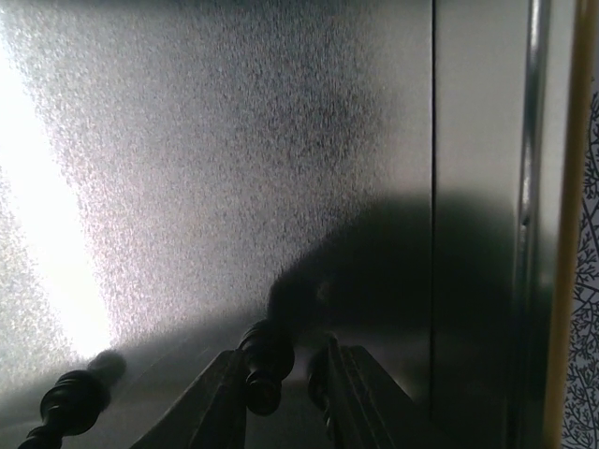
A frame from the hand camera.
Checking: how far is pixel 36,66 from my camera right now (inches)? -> 4 inches
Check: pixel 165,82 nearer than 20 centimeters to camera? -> Yes
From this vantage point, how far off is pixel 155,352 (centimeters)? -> 11 centimeters
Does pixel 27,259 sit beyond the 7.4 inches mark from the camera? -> No
